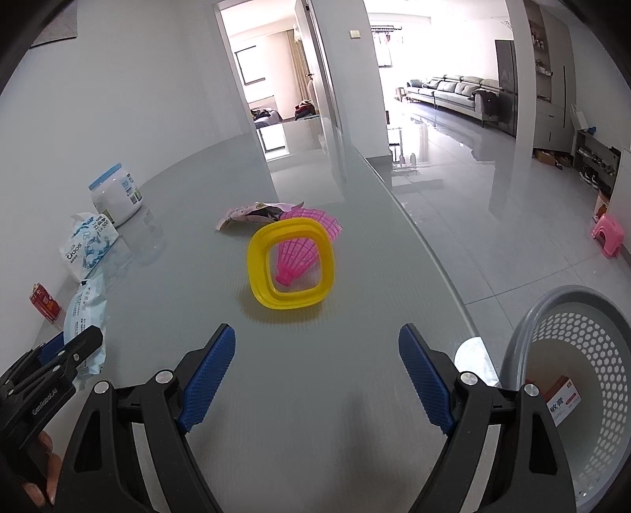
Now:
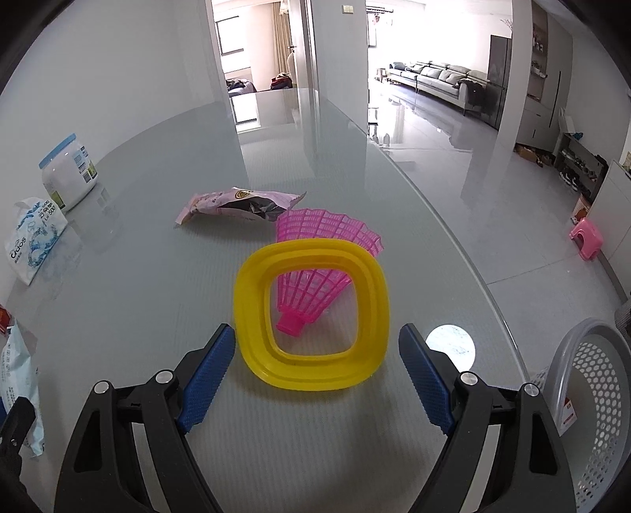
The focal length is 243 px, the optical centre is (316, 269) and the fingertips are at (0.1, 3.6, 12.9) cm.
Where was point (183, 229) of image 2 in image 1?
[221, 234]
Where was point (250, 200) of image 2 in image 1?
[266, 209]
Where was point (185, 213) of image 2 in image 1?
[223, 222]
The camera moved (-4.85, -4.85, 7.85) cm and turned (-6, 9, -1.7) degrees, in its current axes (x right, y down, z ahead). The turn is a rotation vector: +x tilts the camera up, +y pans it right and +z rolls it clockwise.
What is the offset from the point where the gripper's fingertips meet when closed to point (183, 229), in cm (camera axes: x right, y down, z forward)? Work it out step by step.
In image 1: (221, 234)
Lens distortion: noticeable, but triangulation still works here
With the camera's turn undone = (221, 234) rotated by (6, -9, 1.7) degrees = (172, 200)
Parallax in y = 200 - 229 = -29 px
Pixels from centre = 200 - 269 = -69 px
Depth = (focal length * move down - pixels from centre * move ahead) / parallax = (243 * (-4.85) - (-69) * 7.85) / (-29) = (-1178.55 - (-541.65)) / (-29) = -636.9 / (-29) = 22.0 cm
Right of the camera ~ -13.7 cm
Down from the camera ~ -4.1 cm
From the fingertips = (right, down, depth) - fingertips = (-13.7, -4.1, 22.0) - (0.1, 3.6, 12.9) = (-13.8, -7.7, 9.1) cm
Would the fingertips close on that exact spot? no
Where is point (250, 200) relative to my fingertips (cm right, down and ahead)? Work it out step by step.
In image 1: (266, 209)
Lens distortion: small
With the camera's turn undone = (266, 209) rotated by (6, -9, 1.7) degrees = (224, 175)
Parallax in x = 224 - 250 = -26 px
Pixels from centre = 224 - 316 = -92 px
Depth = (focal length * move right - pixels from centre * move ahead) / parallax = (243 * (-4.85) - (-92) * 7.85) / (-26) = (-1178.55 - (-722.2)) / (-26) = -456.35 / (-26) = 17.6 cm
Right of the camera ~ -5.1 cm
Down from the camera ~ -5.3 cm
From the fingertips = (right, down, depth) - fingertips = (-5.1, -5.3, 17.6) - (0.1, 3.6, 12.9) = (-5.2, -8.9, 4.7) cm
Would the fingertips close on that exact spot? no
